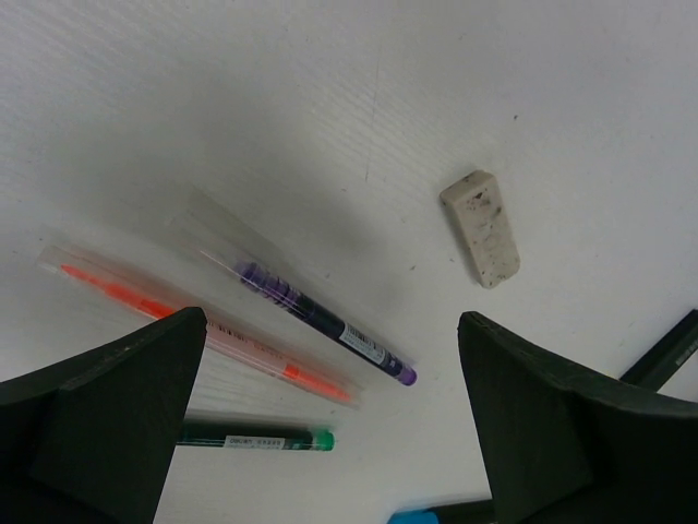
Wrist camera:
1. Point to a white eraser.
(x=481, y=227)
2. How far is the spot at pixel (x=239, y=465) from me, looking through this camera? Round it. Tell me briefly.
From where the picture was taken, the spot at pixel (x=239, y=465) is about 22 cm away.
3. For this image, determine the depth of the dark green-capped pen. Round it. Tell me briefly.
The dark green-capped pen has a depth from the camera of 20 cm.
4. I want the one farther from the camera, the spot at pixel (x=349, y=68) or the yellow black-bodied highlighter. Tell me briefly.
I can't tell, because I don't see any yellow black-bodied highlighter.
